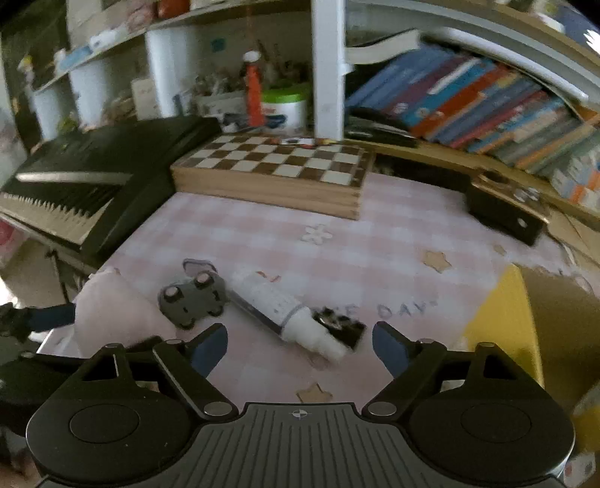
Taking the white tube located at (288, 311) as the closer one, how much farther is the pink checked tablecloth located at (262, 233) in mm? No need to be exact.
~115 millimetres

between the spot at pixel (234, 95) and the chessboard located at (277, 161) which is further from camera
the spot at pixel (234, 95)

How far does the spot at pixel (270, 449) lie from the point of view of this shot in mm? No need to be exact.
~42 millimetres

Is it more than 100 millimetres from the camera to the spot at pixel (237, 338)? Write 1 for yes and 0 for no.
1

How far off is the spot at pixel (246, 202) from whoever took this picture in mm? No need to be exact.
~367 millimetres

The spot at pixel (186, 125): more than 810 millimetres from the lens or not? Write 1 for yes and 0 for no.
0

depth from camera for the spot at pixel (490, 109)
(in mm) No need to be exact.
~351 millimetres

